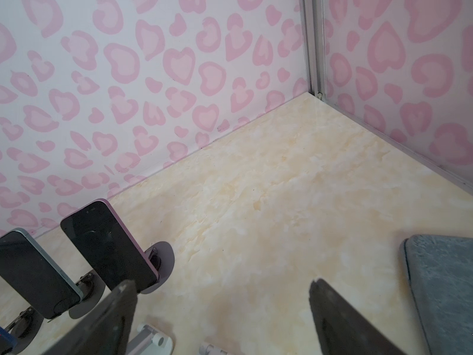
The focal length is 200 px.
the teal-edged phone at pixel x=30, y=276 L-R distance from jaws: left by 0.293 metres
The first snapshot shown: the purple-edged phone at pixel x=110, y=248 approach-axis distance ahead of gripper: 0.150 metres
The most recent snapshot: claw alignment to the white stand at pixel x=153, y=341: left by 0.086 metres, then down by 0.207 metres
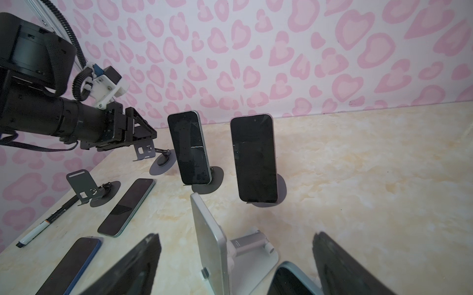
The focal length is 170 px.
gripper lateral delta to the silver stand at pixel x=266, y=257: right by 0.051 metres
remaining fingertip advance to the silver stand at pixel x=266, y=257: 0.096 metres
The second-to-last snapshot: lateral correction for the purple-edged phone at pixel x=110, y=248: left
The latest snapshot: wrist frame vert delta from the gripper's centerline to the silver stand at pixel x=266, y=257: down by 0.171 metres
